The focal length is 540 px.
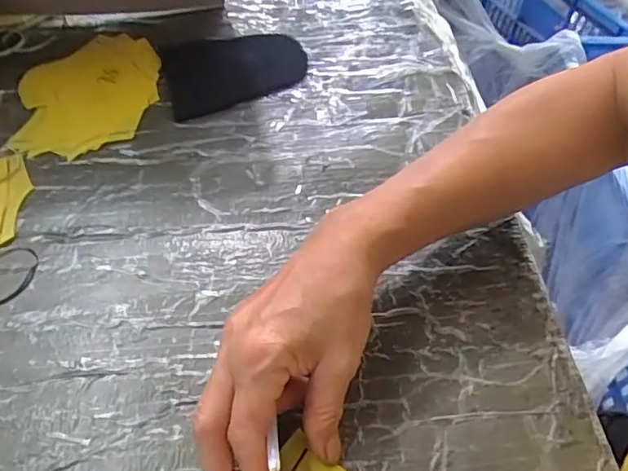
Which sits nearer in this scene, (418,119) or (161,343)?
(161,343)

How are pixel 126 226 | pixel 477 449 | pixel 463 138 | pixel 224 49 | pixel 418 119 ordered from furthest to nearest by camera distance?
pixel 224 49 > pixel 418 119 > pixel 126 226 > pixel 463 138 > pixel 477 449

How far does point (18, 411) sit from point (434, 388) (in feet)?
0.78

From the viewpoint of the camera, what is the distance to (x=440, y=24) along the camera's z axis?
0.51 m

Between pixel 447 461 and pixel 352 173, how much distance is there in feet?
0.69

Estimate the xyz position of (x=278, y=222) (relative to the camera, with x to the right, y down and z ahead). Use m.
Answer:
(-0.025, -0.010, 0.386)

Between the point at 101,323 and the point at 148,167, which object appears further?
the point at 148,167

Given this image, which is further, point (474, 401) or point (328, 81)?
point (328, 81)

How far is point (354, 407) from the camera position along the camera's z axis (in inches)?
12.15

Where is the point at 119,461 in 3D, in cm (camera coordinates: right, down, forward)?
(-10.4, 12.1, 29.1)

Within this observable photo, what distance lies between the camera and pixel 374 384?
315 mm

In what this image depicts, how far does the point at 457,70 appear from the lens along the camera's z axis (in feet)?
1.56

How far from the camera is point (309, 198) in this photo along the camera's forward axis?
0.40 meters

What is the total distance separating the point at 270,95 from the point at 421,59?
0.14 meters

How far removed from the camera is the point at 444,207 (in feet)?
1.00

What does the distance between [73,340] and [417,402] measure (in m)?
0.21

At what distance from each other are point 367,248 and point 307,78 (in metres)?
0.24

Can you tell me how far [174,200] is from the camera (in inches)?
15.56

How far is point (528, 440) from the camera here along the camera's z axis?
295 mm

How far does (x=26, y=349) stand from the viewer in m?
0.33

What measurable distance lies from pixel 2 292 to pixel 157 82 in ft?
0.71

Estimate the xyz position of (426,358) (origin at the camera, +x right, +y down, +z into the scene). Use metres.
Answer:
(0.067, 0.074, 0.324)

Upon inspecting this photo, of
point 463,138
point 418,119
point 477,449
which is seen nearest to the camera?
point 477,449
